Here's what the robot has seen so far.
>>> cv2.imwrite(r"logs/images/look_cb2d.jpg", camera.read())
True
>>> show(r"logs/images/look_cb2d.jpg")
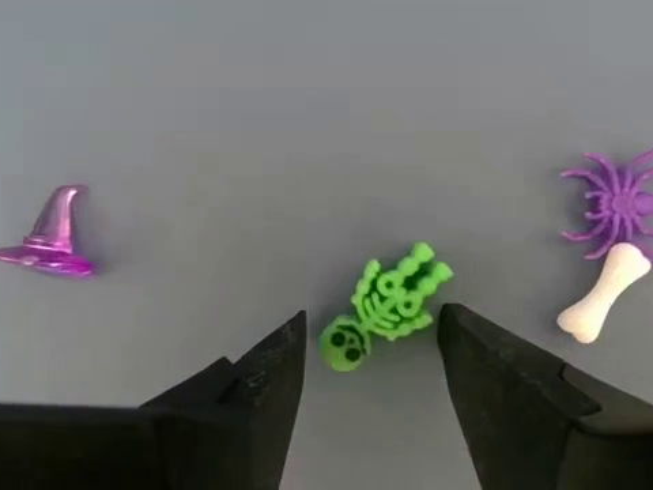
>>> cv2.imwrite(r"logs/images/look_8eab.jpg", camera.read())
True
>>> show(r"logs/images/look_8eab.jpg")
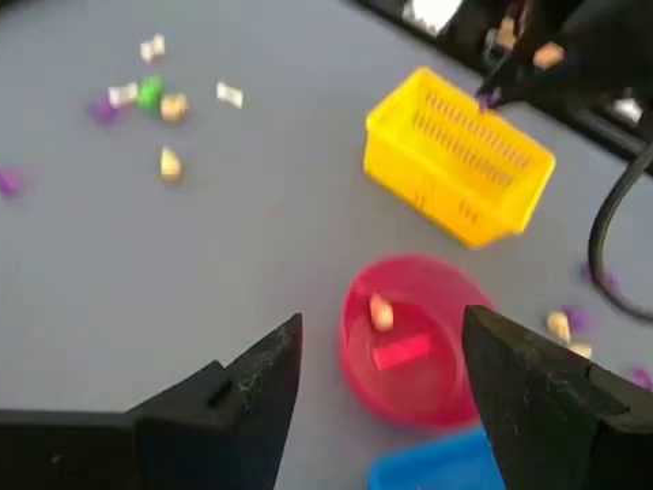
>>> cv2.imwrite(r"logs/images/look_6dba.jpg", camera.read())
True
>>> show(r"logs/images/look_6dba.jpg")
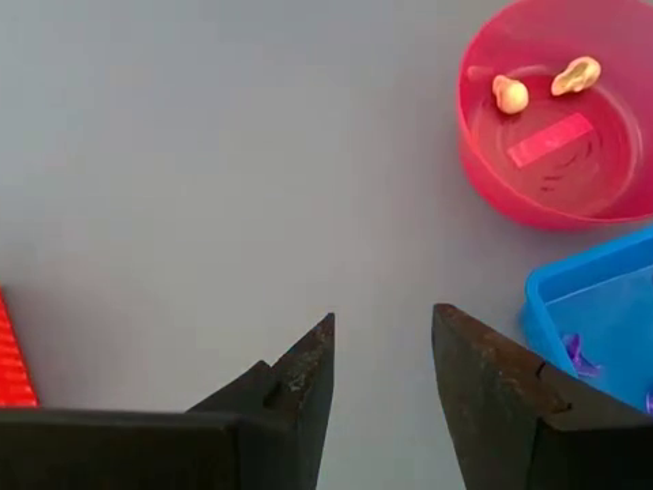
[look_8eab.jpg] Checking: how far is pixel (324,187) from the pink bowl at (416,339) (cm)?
It's about 15.1 cm.
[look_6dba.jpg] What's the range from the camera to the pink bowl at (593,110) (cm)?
Roughly 23.8 cm.
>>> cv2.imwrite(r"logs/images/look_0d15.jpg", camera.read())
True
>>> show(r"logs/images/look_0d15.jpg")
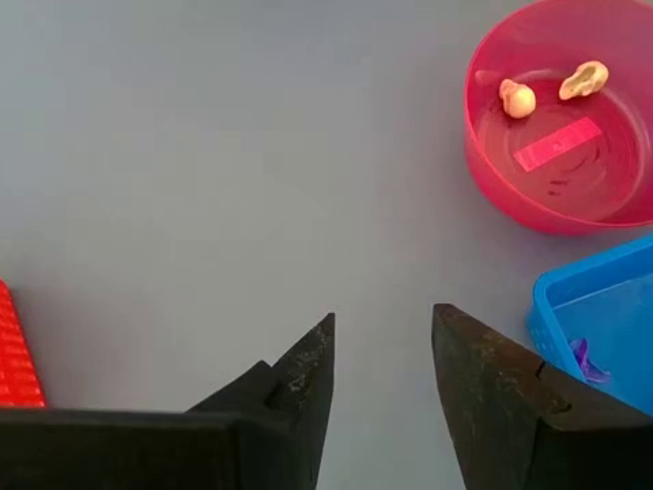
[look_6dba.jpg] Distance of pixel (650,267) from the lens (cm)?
21.3 cm.
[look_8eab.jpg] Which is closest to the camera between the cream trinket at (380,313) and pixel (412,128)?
The nearer one is the cream trinket at (380,313).
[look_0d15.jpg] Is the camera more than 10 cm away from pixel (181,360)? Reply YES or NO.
YES
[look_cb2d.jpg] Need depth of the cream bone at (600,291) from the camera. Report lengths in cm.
10.0 cm or so.
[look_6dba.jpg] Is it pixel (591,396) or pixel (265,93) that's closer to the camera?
Pixel (591,396) is closest.
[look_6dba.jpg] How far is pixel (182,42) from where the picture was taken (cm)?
26.8 cm or so.
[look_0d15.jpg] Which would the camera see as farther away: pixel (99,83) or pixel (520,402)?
The more distant is pixel (99,83).
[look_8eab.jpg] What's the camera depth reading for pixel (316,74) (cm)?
46.1 cm, roughly.
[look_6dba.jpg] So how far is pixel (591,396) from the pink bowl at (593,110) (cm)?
Just about 22.8 cm.
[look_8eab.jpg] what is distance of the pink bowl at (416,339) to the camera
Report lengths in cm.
It's about 32.9 cm away.
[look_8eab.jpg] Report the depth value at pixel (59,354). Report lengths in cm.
It's 26.3 cm away.
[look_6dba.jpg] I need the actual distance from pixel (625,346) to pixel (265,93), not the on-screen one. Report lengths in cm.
That's roughly 22.9 cm.
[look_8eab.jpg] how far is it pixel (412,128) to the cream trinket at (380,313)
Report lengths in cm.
Roughly 21.9 cm.
